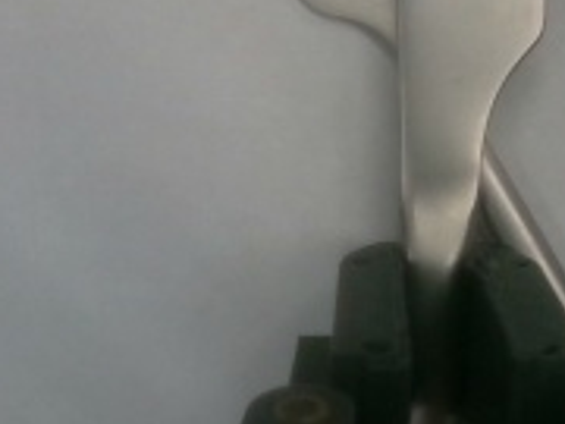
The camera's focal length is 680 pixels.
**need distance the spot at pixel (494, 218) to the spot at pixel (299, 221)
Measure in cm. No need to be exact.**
About 3 centimetres, straight-line.

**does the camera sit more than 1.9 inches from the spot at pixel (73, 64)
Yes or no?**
Yes

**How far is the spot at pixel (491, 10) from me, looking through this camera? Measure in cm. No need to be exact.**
8 centimetres from the camera.

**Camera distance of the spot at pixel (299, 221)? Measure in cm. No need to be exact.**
Roughly 11 centimetres.

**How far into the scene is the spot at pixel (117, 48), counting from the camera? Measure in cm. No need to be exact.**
Close to 11 centimetres.

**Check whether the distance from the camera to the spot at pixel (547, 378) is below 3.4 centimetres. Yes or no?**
No

